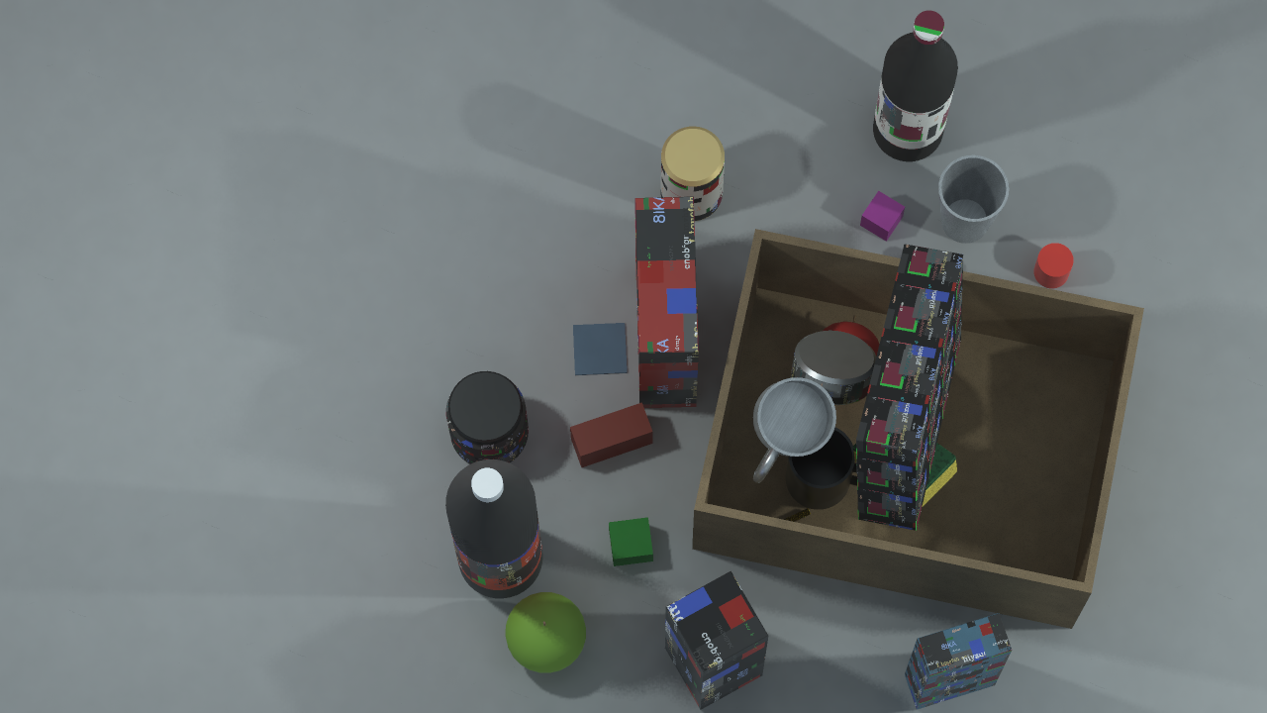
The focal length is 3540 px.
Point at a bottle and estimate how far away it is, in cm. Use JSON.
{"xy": [495, 528], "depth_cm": 341.8}
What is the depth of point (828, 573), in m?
3.649
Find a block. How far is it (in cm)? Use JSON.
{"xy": [611, 435], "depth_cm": 365.9}
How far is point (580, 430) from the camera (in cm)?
366.1
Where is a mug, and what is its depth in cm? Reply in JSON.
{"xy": [792, 421], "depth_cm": 358.0}
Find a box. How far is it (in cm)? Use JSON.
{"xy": [666, 301], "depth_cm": 353.3}
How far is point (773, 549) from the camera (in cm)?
359.7
